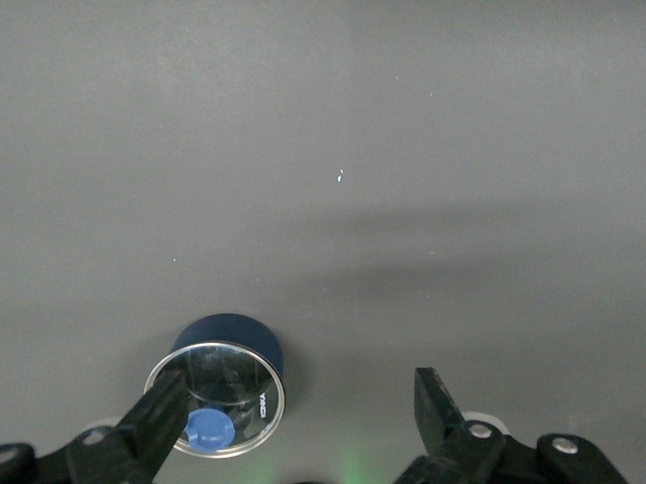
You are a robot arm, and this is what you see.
- What's farther from the viewpoint: pixel column 417, row 92 or pixel column 284, row 447?
- pixel column 284, row 447
- From where this photo was taken, how far away is pixel column 40, row 245?
- 0.490 metres
- What is the distance between pixel column 463, row 273 and pixel column 284, row 447, measured point to point?
- 0.391 metres
- distance camera pixel column 597, row 212
- 0.537 metres
- What distance separates pixel column 261, row 401 from the camera?
- 0.490 metres
- Estimate the camera's range to pixel column 463, row 273.
- 0.550 metres
- Please compute the straight-line distance between pixel column 417, row 92 and pixel column 40, row 245.
- 0.506 metres
- Distance between pixel column 531, row 221 and pixel column 597, row 212 please
- 0.095 metres
